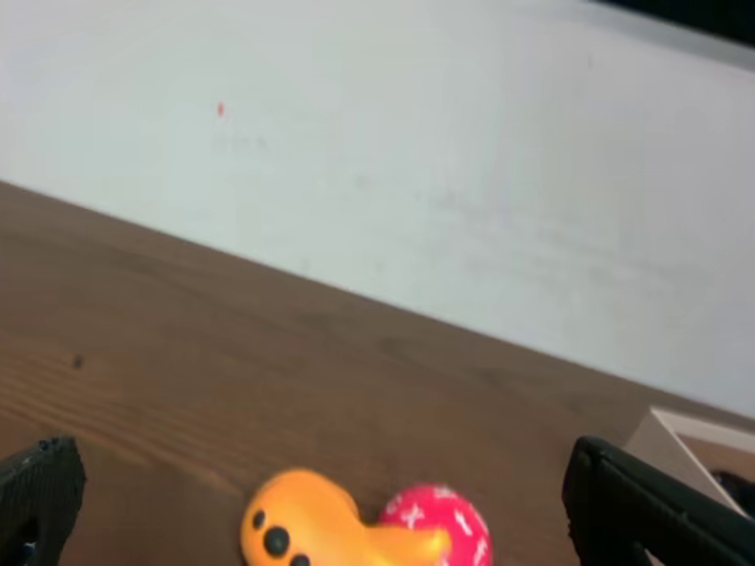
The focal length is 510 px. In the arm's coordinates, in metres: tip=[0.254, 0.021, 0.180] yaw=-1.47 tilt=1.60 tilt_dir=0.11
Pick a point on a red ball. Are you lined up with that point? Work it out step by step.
Red ball: pixel (428, 505)
Going straight down, the gripper lands: below the picture
Offset right in the picture ≈ 0.104 m
Offset up in the picture ≈ 0.133 m
Picture right, in the arm's axes = (cos(yaw), sin(yaw)) = (cos(-1.47), sin(-1.47)) = (0.101, -0.995)
Picture up, in the arm's axes = (-sin(yaw), cos(yaw)) = (0.995, 0.101)
Move = offset right * picture right + offset up * picture up = 0.104 * (0.101, -0.995) + 0.133 * (0.995, 0.101) = (0.143, -0.090) m
New position = tip + move = (0.254, 0.021) + (0.143, -0.090) = (0.397, -0.069) m
Length of the move = sqrt(0.143^2 + (-0.090)^2) = 0.169 m
Lined up (within 0.02 m)? 0.169 >= 0.02, so no
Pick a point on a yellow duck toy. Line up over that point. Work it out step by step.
Yellow duck toy: pixel (302, 527)
Going straight down, the gripper lands: below the picture
Offset right in the picture ≈ 0.032 m
Offset up in the picture ≈ 0.100 m
Picture right, in the arm's axes = (cos(yaw), sin(yaw)) = (cos(-1.47), sin(-1.47)) = (0.101, -0.995)
Picture up, in the arm's axes = (-sin(yaw), cos(yaw)) = (0.995, 0.101)
Move = offset right * picture right + offset up * picture up = 0.032 * (0.101, -0.995) + 0.100 * (0.995, 0.101) = (0.103, -0.022) m
New position = tip + move = (0.254, 0.021) + (0.103, -0.022) = (0.357, -0.001) m
Length of the move = sqrt(0.103^2 + (-0.022)^2) = 0.105 m
Lined up before the move (within 0.02 m)? 0.105 >= 0.02, so no
